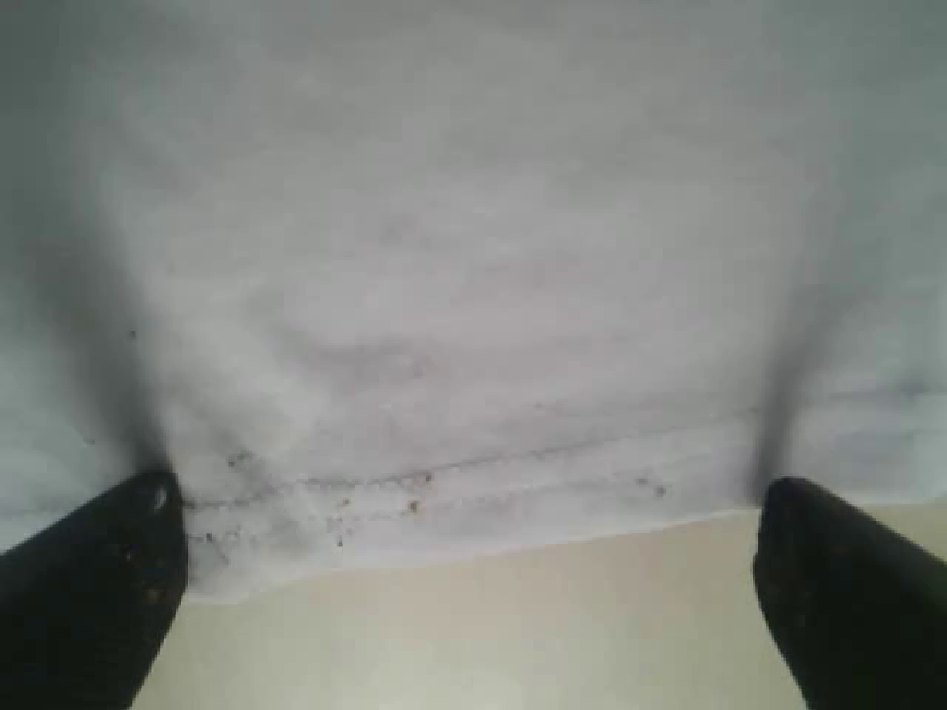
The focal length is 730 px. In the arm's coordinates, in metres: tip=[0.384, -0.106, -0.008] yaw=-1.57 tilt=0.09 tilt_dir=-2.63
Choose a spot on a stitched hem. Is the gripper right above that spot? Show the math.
Stitched hem: at (446, 496)
Where the gripper would land: (464, 461)
Gap right in the image ≈ -0.003 m
Gap up in the image ≈ -0.007 m
Image right, in the arm's axes = (cos(yaw), sin(yaw)) = (cos(-1.57), sin(-1.57)) = (0.001, -1.000)
Image up, in the arm's axes = (-sin(yaw), cos(yaw)) = (1.000, 0.001)
Move = gap right × image right + gap up × image up = -0.003 × (0.001, -1.000) + (-0.007) × (1.000, 0.001) = (-0.007, 0.003) m
Target = tip + move = (0.384, -0.106) + (-0.007, 0.003) = (0.377, -0.103) m
Length of the move = √((-0.007)² + 0.003²) = 0.008 m
Lined up (within 0.02 m)? 0.008 < 0.02, so yes
